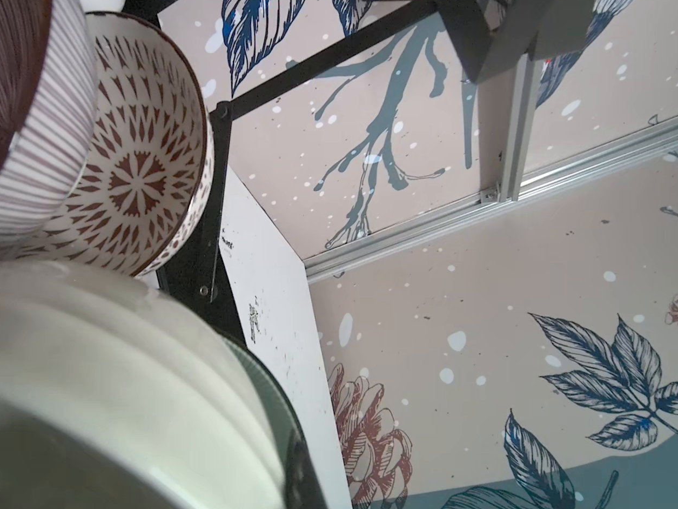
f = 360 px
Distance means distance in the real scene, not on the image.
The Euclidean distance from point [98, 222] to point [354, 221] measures 64.0 centimeters.
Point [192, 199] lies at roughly 13.1 centimeters from the camera.
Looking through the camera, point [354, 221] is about 76.8 centimeters away.
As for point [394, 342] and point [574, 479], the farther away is point [394, 342].
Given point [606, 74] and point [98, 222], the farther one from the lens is point [606, 74].
